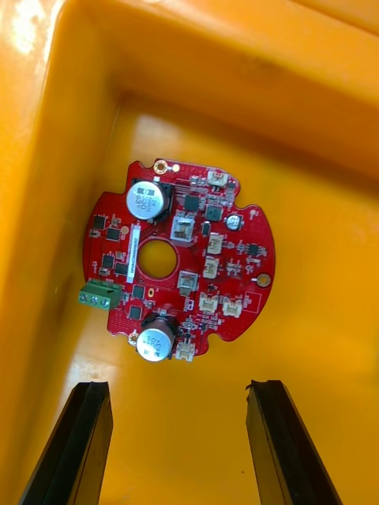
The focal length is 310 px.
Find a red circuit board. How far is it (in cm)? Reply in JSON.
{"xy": [241, 258], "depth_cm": 14.3}
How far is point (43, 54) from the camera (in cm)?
8.1
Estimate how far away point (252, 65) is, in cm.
8.6
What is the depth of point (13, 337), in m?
0.115
